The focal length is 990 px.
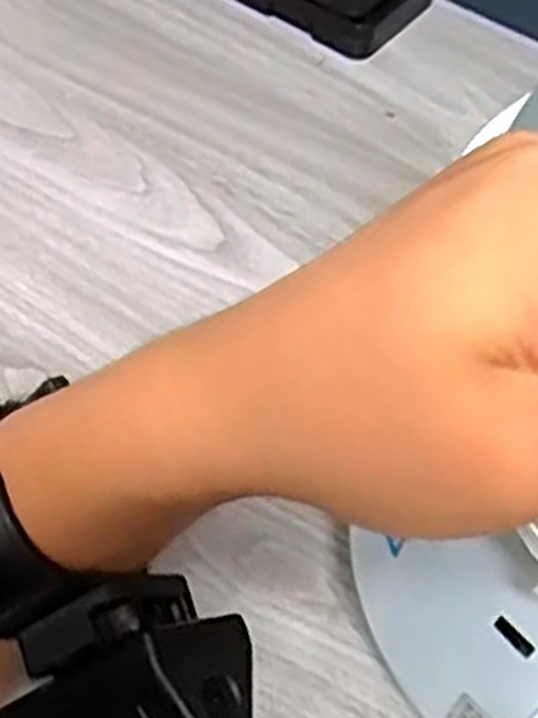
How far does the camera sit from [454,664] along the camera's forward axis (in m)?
0.301

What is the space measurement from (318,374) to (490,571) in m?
0.103

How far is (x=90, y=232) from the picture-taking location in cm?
49.4

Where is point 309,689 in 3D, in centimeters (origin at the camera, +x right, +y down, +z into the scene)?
(1.5, 12.2, 36.5)

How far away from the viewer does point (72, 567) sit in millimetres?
229

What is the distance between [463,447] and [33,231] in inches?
14.18

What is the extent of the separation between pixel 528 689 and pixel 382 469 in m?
0.130

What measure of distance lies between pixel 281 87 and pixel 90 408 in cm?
39.8

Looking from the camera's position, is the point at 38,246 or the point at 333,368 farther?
the point at 38,246

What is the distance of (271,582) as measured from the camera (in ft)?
1.274

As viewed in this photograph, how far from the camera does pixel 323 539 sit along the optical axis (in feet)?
1.324

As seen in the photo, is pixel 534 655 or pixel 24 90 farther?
pixel 24 90

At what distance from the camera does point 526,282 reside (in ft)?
0.556

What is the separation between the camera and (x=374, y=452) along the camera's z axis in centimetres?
17.6

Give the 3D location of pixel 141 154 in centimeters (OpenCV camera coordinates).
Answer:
(-6.8, -10.9, 52.5)

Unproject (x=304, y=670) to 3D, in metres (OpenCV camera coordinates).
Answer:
(0.013, 0.116, 0.368)

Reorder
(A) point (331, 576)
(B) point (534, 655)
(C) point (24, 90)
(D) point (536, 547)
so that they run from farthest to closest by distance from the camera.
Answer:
(C) point (24, 90) → (A) point (331, 576) → (B) point (534, 655) → (D) point (536, 547)

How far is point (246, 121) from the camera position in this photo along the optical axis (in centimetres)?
55.6

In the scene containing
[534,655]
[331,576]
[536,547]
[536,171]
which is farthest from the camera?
[331,576]

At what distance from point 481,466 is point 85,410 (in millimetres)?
89

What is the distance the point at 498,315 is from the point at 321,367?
32 millimetres

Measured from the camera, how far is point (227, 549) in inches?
15.45

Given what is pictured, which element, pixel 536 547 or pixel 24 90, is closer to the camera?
pixel 536 547
